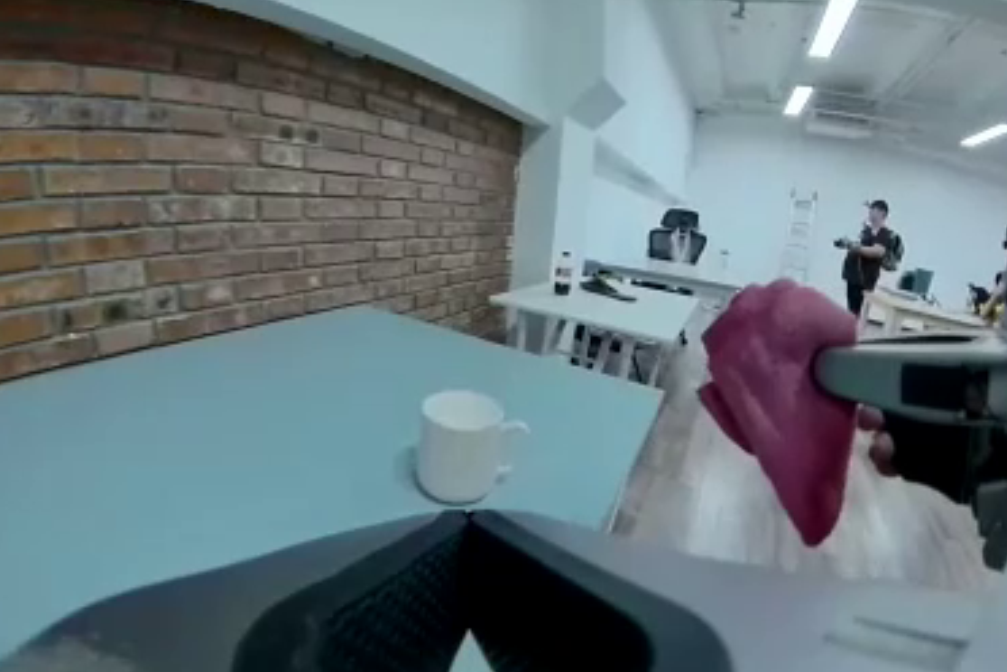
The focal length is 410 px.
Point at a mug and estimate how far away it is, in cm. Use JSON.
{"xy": [461, 445], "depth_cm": 36.7}
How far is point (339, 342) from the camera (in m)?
0.82
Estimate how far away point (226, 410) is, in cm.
52.7
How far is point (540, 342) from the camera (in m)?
1.70
